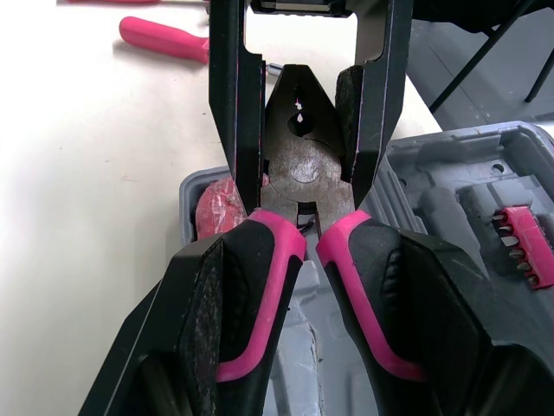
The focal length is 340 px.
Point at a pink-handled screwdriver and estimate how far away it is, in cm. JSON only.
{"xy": [164, 39], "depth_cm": 27.7}
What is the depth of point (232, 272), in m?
0.076
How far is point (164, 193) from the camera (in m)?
0.218
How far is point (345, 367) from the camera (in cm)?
16.3
